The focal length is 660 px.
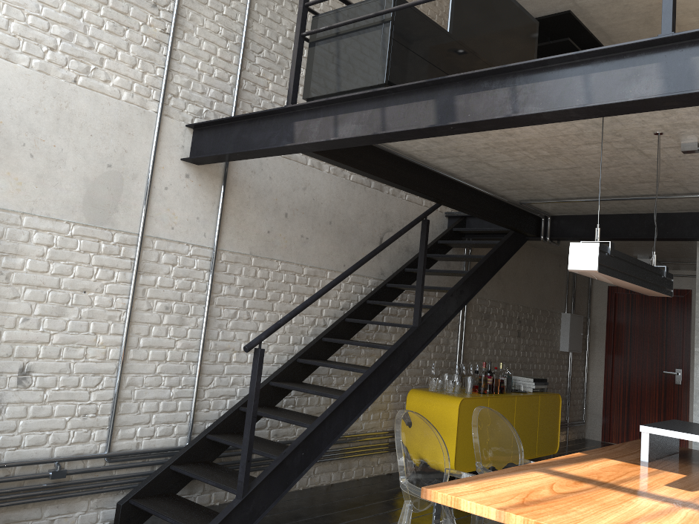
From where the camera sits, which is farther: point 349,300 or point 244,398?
point 349,300

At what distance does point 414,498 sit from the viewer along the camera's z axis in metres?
2.99

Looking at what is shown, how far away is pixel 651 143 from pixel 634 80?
4.15ft

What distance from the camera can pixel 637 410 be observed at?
9291 millimetres

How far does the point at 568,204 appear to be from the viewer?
5477 mm

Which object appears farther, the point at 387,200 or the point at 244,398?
the point at 387,200

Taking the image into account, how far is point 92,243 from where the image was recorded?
12.7 feet

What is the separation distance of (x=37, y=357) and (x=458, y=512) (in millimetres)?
3195

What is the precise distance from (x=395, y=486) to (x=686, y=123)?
12.4 feet

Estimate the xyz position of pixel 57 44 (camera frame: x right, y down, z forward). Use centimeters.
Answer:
(-165, -123, 366)

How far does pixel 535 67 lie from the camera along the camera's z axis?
9.08 feet

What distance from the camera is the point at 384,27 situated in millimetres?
3400

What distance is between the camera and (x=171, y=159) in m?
4.24

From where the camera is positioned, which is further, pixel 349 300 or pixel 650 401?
pixel 650 401

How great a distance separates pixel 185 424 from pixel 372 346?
1.36 metres

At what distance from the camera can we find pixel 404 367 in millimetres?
4681

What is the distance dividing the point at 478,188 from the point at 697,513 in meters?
2.92

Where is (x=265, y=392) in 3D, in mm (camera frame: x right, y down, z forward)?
(-583, 898, 4628)

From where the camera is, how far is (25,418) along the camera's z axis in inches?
143

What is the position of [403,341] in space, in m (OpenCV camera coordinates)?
(0.38, 0.55, 4.64)

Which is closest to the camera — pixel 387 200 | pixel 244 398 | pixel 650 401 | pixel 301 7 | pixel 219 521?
pixel 219 521

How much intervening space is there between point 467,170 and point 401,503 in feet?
8.46

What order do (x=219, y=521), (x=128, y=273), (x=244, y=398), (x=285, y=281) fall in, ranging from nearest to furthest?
(x=219, y=521), (x=128, y=273), (x=244, y=398), (x=285, y=281)
